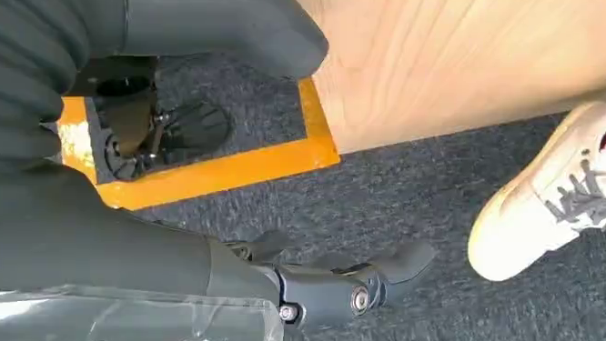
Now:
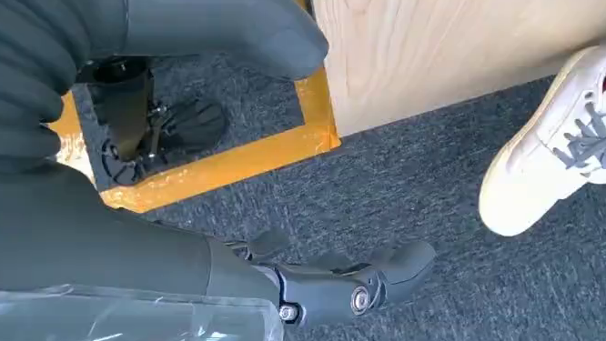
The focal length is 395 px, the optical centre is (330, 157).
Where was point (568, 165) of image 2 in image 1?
[559, 219]
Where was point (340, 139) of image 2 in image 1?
[340, 156]
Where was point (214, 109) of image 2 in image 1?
[218, 114]
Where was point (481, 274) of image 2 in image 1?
[466, 304]
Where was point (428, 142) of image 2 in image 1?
[426, 167]
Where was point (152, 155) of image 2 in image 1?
[153, 155]
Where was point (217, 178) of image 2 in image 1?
[216, 183]
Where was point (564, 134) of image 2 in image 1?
[558, 187]
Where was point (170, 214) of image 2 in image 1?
[166, 213]
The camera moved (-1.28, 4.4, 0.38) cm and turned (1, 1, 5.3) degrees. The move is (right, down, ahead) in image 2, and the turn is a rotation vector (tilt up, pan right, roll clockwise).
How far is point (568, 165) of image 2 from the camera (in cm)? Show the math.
Match in image 1: (559, 219)
Lens distortion: small
Corrected for the turn = (559, 219) rotated by (-1, -1, -5.3) degrees = (555, 204)
Disparity in y = 204 - 165 = 39 px
Pixels from centre = 204 - 157 = 47 px
Depth = (focal length · move down - pixels from centre · move ahead) / disparity = (395 · 4.4 - 47 · 0.38) / 39 = (1738 - 17.86) / 39 = 1720.14 / 39 = 44.1 cm
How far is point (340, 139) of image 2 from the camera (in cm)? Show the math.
Match in image 1: (340, 156)
Lens distortion: small
Corrected for the turn = (340, 156) rotated by (-1, -1, -5.3) degrees = (333, 162)
Disparity in y = 162 - 139 = 23 px
Pixels from centre = 162 - 157 = 5 px
Depth = (focal length · move down - pixels from centre · move ahead) / disparity = (395 · 4.4 - 5 · 0.38) / 23 = (1738 - 1.9) / 23 = 1736.1 / 23 = 75.5 cm
